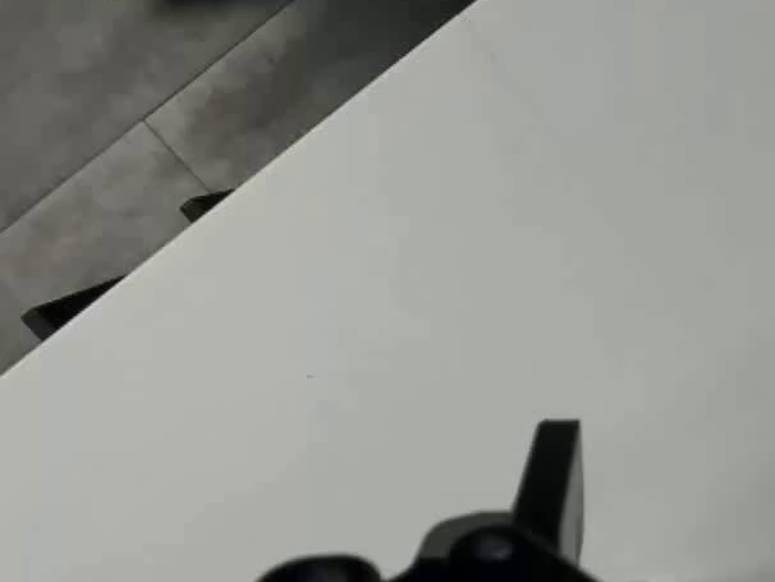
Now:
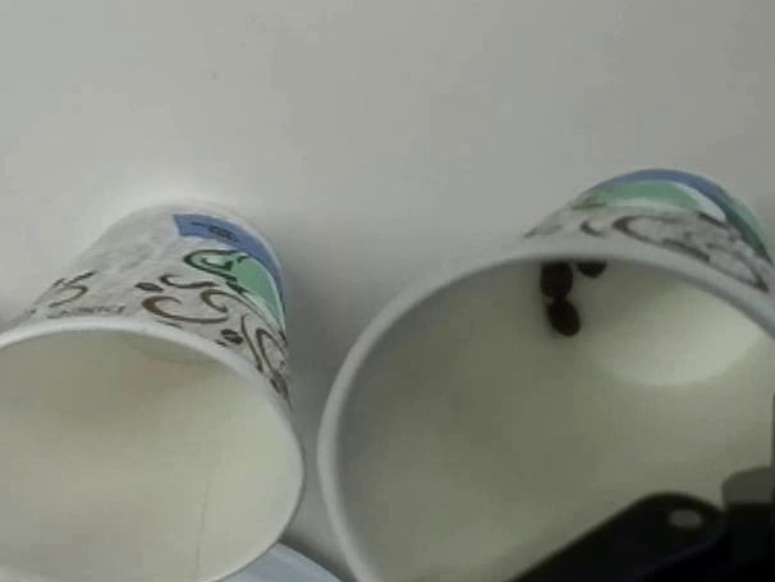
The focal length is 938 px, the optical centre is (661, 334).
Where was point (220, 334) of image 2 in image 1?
out of view
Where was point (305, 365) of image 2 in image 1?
out of view
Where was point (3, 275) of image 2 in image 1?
out of view
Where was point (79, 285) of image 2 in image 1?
out of view
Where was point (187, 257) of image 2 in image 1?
out of view
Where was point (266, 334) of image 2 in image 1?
out of view
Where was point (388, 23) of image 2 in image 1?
out of view
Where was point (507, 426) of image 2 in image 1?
out of view
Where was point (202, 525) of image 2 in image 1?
out of view
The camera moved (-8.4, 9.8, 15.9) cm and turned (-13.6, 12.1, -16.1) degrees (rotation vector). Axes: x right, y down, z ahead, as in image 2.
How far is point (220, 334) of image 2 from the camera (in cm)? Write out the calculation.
In image 1: out of view, so can't triangulate
Estimated depth ≈ 24.3 cm
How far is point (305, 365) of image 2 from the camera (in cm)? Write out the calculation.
In image 1: out of view, so can't triangulate
Estimated depth ≈ 36.2 cm
